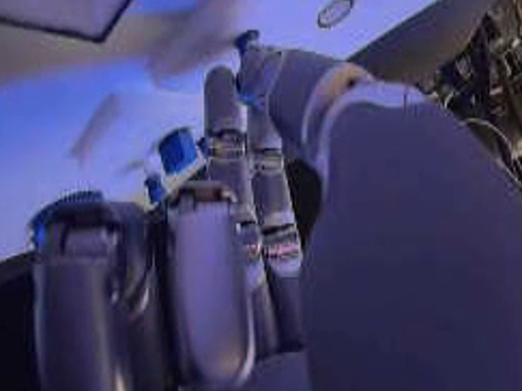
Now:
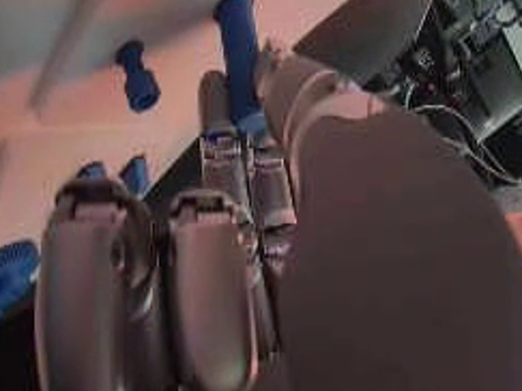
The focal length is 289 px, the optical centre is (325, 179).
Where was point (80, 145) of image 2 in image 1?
[175, 112]
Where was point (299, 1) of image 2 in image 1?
[380, 13]
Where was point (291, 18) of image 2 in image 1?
[369, 26]
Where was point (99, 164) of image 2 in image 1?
[186, 132]
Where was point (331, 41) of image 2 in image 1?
[393, 48]
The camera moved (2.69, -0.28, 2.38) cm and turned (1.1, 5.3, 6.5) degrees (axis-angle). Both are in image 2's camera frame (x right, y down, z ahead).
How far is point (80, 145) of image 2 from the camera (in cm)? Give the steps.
In image 1: (175, 112)
Lens distortion: too large to triangulate
Estimated depth: about 12.0 cm
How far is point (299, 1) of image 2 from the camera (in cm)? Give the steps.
In image 1: (380, 13)
Lens distortion: too large to triangulate
Estimated depth: about 16.9 cm
